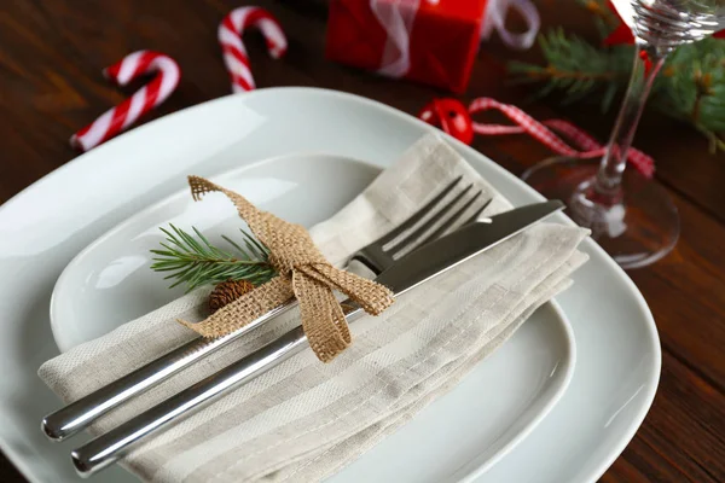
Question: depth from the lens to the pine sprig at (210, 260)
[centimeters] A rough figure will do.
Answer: 48 centimeters

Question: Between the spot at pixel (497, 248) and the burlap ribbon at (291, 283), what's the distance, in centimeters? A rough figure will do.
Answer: 9 centimeters

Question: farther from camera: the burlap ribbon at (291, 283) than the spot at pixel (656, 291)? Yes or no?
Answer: No

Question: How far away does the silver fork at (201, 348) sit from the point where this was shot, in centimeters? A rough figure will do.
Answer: 44 centimeters

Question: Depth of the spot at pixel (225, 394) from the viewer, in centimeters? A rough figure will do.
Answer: 44 centimeters

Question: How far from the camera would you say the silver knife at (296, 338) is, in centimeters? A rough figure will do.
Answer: 45 centimeters

